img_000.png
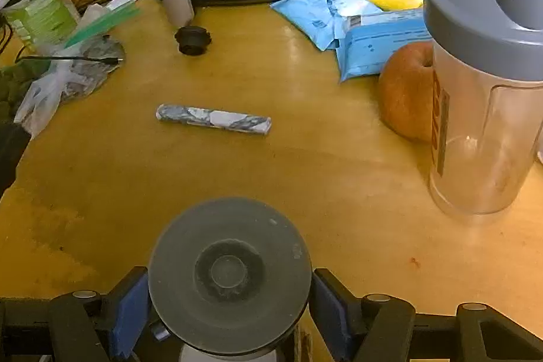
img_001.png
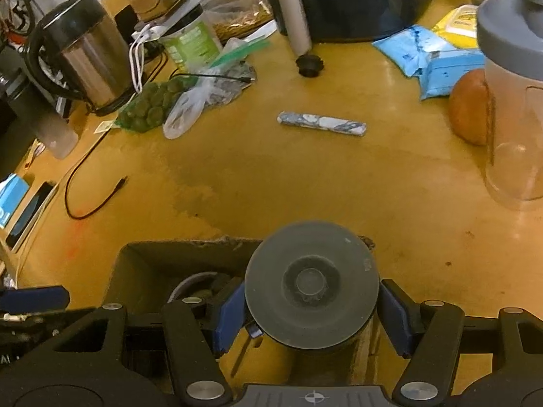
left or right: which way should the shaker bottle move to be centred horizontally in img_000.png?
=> Left
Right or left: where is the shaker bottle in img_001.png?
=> Left
